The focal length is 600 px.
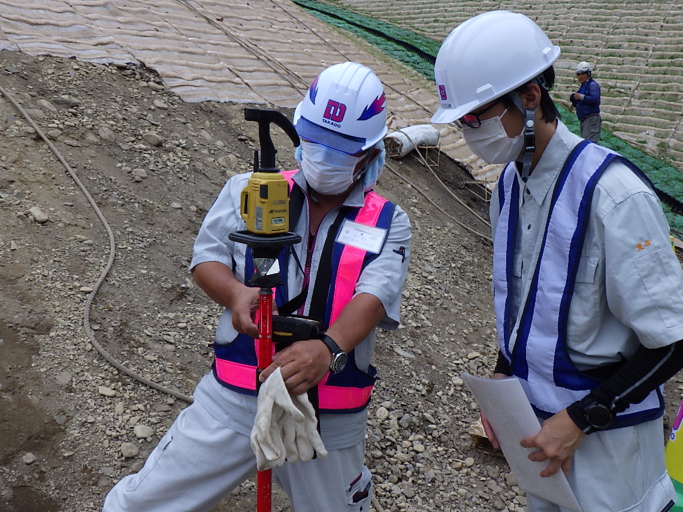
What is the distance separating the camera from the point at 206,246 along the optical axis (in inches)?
73.4

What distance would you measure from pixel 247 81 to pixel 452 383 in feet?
13.3

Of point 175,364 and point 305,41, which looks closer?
point 175,364

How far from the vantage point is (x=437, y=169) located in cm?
684

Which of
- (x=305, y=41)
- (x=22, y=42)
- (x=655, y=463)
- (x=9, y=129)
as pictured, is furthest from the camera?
(x=305, y=41)

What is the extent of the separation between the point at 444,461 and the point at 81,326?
6.95ft

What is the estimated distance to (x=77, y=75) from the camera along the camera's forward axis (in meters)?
5.09

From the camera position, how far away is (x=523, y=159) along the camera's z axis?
168 centimetres

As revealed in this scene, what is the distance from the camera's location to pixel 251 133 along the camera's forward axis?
223 inches

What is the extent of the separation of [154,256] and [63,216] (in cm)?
61

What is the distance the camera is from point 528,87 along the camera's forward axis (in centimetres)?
165

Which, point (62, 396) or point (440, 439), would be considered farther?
point (440, 439)

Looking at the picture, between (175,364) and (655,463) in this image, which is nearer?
(655,463)

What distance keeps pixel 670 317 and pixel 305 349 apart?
89cm

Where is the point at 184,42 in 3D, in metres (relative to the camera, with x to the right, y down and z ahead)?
(-1.68, -2.29, 6.46)

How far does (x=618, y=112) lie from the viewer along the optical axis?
9.78 m

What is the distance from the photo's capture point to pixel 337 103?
6.10 ft

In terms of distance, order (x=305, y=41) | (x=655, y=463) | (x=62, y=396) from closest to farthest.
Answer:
1. (x=655, y=463)
2. (x=62, y=396)
3. (x=305, y=41)

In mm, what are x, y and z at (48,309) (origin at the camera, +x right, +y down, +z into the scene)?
(-1566, 285, 3267)

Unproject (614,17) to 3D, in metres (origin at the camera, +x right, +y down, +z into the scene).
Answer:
(5.24, -4.57, 11.38)

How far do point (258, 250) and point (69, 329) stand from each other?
208 centimetres

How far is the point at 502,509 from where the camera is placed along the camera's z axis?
310 cm

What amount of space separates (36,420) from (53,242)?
1.27 metres
